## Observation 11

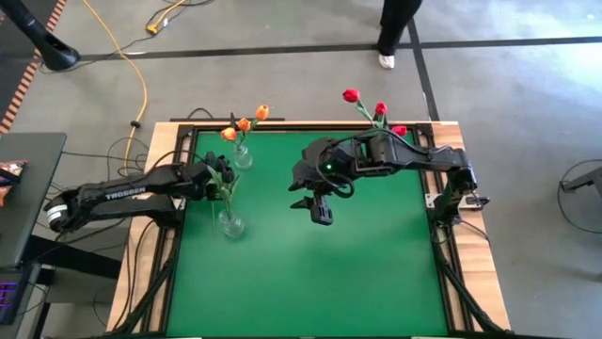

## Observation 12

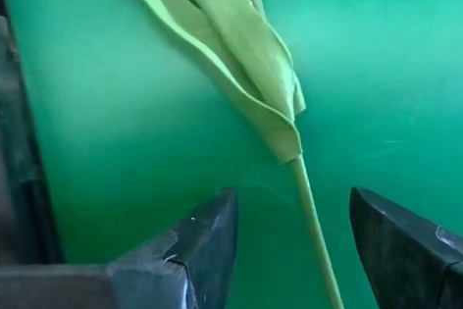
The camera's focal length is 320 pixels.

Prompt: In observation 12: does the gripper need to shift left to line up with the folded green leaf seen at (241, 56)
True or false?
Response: true

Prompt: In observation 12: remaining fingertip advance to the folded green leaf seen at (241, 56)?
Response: approximately 0.014 m

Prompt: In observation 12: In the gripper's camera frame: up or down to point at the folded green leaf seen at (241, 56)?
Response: up

